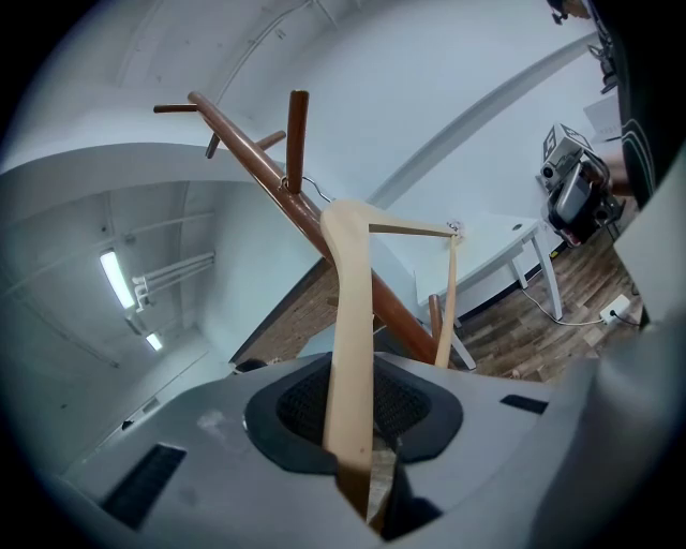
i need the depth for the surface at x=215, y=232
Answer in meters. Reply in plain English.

The surface at x=215, y=232 has a depth from the camera of 1.952 m.

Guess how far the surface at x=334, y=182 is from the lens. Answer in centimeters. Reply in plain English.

In camera coordinates, the surface at x=334, y=182 has a depth of 120.2 cm.

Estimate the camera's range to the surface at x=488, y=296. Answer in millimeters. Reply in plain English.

The range from the camera to the surface at x=488, y=296 is 1183 mm.

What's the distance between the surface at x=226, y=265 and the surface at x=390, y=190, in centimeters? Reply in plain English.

The actual distance between the surface at x=226, y=265 and the surface at x=390, y=190 is close to 240.3 cm.

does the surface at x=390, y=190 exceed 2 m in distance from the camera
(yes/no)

No.

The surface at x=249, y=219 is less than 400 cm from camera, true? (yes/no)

Yes.

